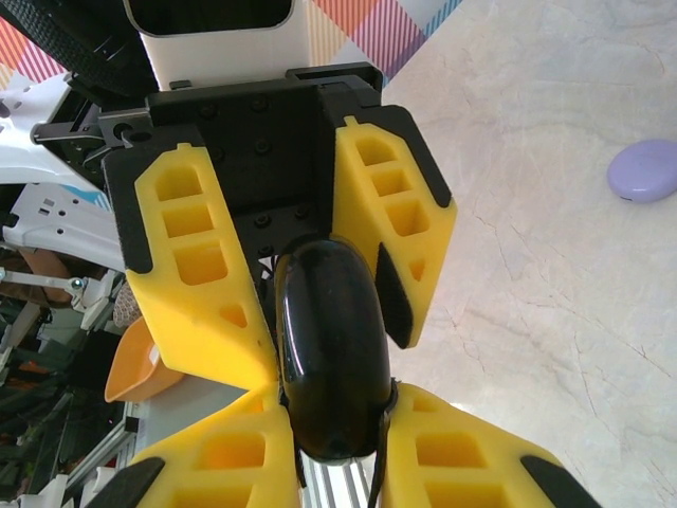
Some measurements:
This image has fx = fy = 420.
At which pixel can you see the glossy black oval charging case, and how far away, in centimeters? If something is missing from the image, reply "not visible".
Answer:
column 330, row 339, 7.2 centimeters
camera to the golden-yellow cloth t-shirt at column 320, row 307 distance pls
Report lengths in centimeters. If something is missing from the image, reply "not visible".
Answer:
not visible
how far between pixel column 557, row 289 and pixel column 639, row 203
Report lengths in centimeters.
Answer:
8.7
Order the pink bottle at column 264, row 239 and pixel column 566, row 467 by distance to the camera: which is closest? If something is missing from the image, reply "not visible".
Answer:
not visible
